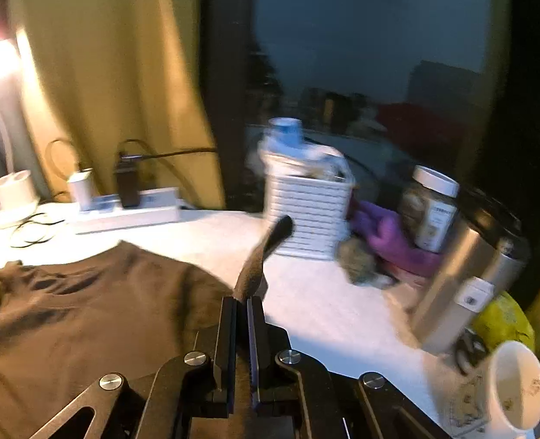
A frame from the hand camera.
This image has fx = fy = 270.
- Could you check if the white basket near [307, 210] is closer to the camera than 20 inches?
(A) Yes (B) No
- (A)
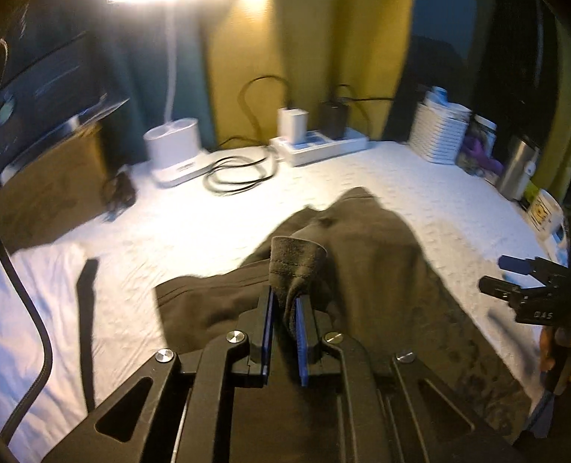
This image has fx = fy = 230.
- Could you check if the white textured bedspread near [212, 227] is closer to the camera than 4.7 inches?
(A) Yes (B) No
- (B)
